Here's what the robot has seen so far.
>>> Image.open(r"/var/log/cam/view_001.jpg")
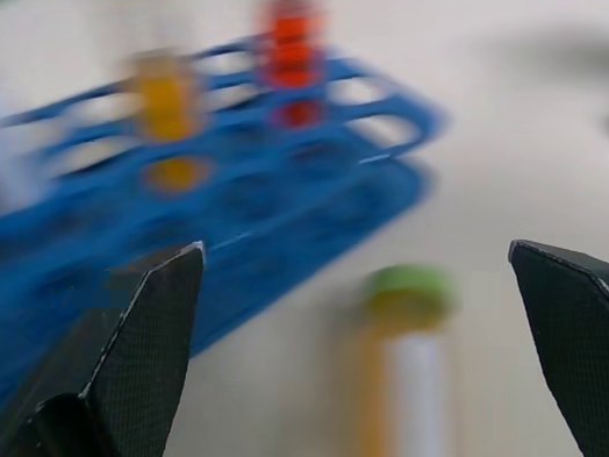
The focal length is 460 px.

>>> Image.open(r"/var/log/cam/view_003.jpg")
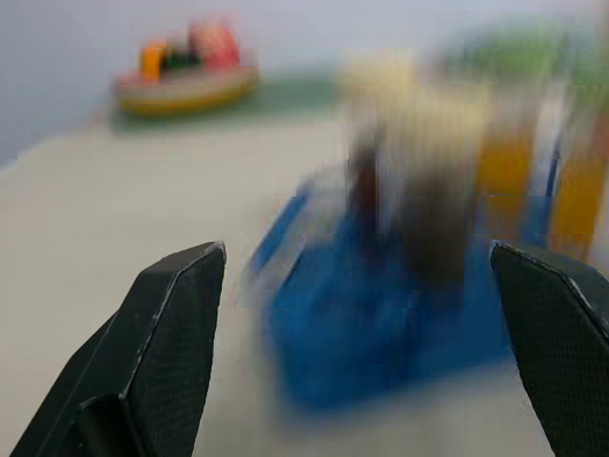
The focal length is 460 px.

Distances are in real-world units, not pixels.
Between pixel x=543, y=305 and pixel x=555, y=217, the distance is 13.8 centimetres.
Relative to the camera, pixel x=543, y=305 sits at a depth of 7.9 centimetres.
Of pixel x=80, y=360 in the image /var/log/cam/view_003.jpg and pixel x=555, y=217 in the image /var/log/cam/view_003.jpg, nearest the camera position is pixel x=80, y=360 in the image /var/log/cam/view_003.jpg.
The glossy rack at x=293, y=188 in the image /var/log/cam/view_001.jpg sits 18.6 centimetres from the camera.
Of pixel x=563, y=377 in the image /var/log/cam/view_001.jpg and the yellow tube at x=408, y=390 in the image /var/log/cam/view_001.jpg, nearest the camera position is pixel x=563, y=377 in the image /var/log/cam/view_001.jpg.
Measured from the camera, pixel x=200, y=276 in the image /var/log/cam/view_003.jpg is 8.6 centimetres away.
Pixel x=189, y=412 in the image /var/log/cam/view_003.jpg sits 7.6 centimetres from the camera.
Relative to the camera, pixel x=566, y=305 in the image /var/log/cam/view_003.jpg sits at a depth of 7.2 centimetres.
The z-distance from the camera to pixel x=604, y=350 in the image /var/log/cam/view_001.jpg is 6.9 centimetres.
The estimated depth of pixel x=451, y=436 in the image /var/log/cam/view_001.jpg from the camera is 15.8 centimetres.
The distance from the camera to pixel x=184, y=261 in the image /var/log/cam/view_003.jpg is 8.5 centimetres.
